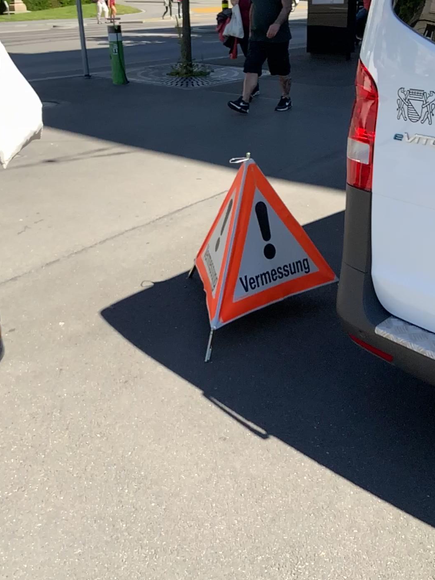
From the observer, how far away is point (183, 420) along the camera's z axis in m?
2.25

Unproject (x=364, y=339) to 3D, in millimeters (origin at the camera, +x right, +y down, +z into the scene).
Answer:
(481, 162, 2199)

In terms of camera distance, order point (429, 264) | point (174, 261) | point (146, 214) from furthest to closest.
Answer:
point (146, 214) > point (174, 261) > point (429, 264)

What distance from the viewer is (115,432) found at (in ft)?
7.19

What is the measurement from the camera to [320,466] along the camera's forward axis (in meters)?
2.02

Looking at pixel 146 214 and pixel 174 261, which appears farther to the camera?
pixel 146 214

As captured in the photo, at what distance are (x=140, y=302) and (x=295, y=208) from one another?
1500mm

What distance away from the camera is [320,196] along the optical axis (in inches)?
171

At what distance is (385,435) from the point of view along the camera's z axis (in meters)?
2.14

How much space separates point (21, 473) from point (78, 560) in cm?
40

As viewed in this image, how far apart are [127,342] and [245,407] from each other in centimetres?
65

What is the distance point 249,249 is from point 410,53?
4.15 ft

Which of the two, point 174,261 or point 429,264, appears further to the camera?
point 174,261

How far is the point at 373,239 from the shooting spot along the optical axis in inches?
75.0

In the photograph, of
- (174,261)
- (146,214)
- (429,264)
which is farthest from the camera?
(146,214)

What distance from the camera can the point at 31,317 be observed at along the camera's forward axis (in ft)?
9.67

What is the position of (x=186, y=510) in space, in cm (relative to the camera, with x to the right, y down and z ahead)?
(-8, 60, 187)

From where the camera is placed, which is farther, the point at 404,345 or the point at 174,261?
the point at 174,261

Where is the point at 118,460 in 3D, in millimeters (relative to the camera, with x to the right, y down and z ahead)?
(-301, 518, 2064)

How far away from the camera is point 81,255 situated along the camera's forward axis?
3.50 metres

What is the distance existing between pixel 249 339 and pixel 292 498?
0.91m

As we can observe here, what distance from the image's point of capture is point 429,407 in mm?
2275

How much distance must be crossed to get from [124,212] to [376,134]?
94.4 inches
